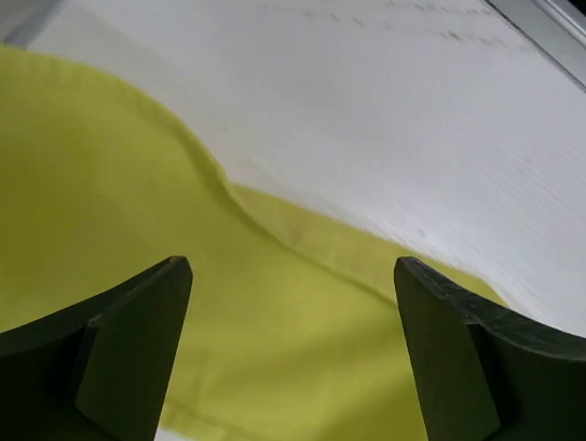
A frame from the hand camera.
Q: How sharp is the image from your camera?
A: Somewhat blurry, with soft focus.
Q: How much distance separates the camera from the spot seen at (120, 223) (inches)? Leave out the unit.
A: 10.3
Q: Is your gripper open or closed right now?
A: The gripper is open, with a wide gap between its two dark fingers.
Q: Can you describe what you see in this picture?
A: A piece of yellow fabric lies on a whitish surface, with your two dark gripper fingers reaching in from the bottom corners.
